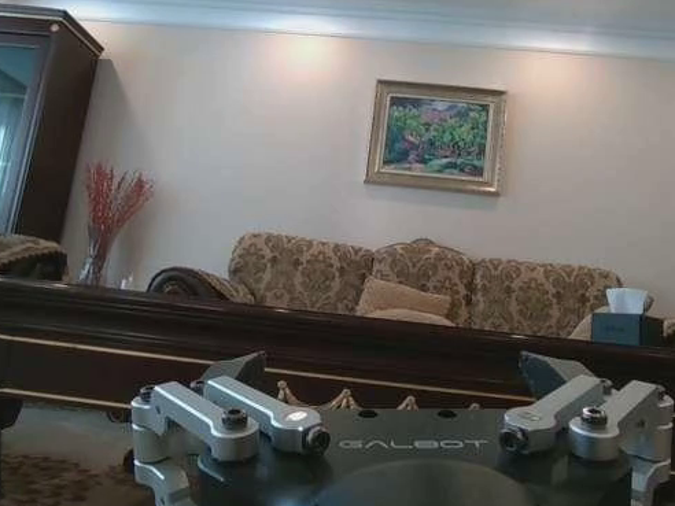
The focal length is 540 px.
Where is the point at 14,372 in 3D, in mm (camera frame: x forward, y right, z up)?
(996, -578, -214)

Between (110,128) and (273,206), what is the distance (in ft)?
3.895

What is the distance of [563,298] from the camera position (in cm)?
266.3

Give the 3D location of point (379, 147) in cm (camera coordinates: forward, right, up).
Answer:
(324.9, 25.7, 64.3)

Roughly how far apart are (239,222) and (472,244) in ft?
4.561

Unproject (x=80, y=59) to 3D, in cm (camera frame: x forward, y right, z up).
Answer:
(334.7, -157.9, 119.2)

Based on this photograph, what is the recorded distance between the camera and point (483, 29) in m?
3.306

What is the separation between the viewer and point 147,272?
3227mm

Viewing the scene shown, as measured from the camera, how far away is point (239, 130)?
3368 millimetres

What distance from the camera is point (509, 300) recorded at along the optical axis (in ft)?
8.837

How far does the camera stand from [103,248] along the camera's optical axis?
3168mm

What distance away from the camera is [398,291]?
2728 millimetres

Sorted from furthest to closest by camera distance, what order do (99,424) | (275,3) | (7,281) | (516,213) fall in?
(275,3) → (516,213) → (99,424) → (7,281)

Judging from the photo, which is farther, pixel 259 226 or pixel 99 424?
pixel 259 226

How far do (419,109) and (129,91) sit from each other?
185.4 centimetres

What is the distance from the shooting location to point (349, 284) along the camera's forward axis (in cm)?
281.7

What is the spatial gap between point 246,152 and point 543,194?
1814 mm

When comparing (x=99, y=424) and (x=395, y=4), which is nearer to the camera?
(x=99, y=424)

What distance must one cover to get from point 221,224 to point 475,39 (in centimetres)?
195.5

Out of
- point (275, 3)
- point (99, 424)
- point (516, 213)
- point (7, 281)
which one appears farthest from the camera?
point (275, 3)

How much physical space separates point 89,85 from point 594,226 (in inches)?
127.12

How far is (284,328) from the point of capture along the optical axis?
3.070ft
